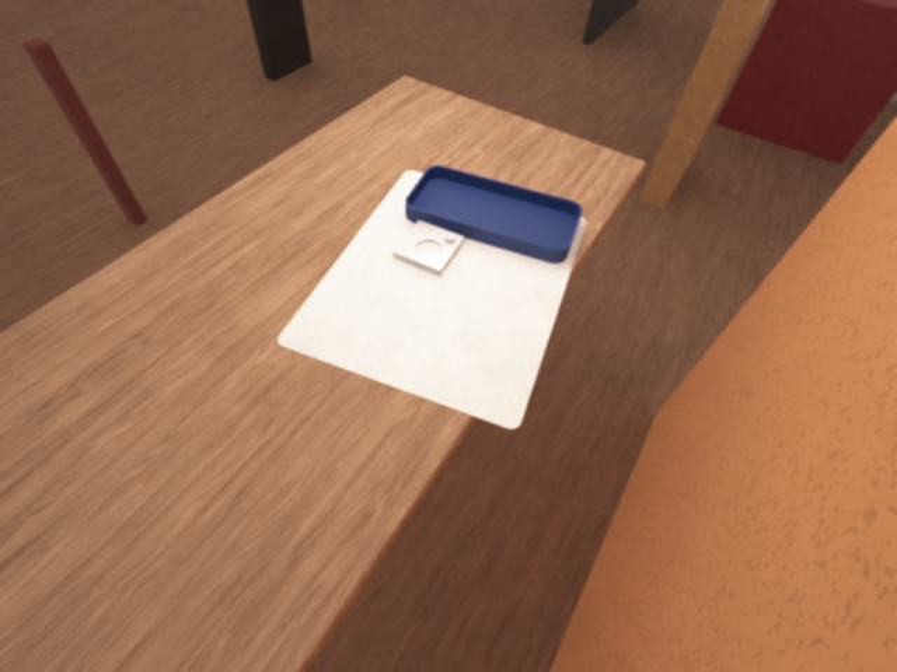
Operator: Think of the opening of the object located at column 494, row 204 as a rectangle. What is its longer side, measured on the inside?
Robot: Around 26.9 centimetres
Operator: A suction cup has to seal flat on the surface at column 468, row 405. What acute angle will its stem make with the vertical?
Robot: Around 1°
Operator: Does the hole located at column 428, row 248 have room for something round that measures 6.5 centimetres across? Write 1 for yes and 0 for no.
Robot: 0
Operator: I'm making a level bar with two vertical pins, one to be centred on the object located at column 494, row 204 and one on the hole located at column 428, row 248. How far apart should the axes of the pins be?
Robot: Around 14.1 centimetres
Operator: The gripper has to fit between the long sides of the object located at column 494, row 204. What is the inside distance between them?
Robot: Around 12.3 centimetres
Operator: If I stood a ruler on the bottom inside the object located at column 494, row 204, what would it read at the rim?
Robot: Around 2.4 centimetres
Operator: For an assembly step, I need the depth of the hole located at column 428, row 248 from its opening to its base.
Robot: Around 0.6 centimetres
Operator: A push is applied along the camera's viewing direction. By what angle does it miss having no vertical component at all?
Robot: Around 53°
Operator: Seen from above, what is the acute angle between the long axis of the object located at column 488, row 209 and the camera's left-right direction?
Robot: Around 21°
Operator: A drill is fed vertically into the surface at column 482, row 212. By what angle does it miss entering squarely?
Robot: Around 0°
